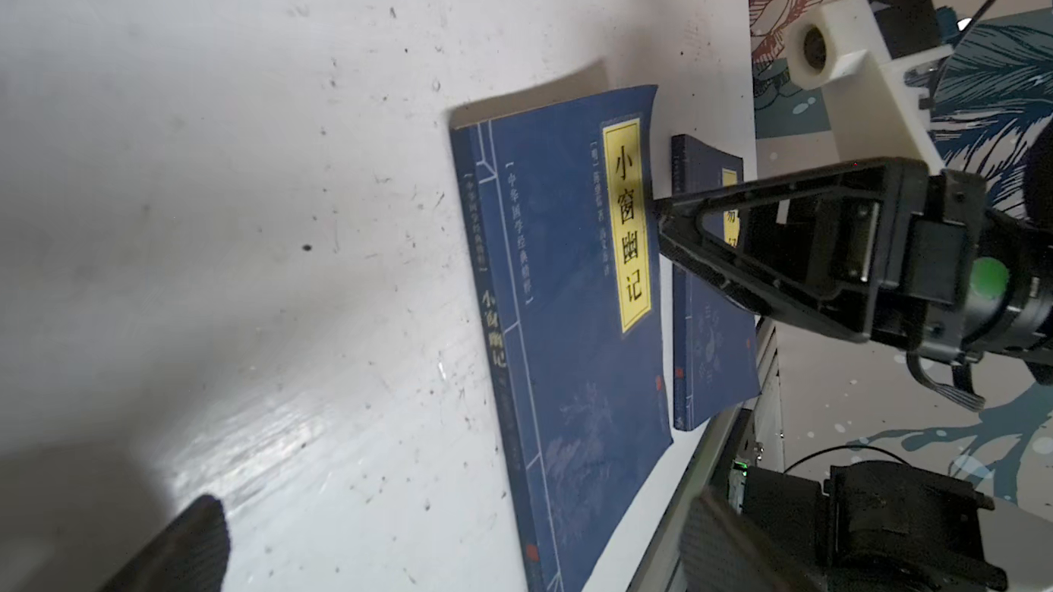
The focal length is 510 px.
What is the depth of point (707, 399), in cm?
36.5
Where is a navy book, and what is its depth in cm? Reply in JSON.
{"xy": [555, 180], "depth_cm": 19.8}
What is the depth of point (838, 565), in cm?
35.1
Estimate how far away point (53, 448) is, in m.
0.086
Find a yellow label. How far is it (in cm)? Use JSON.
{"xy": [620, 135], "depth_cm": 23.8}
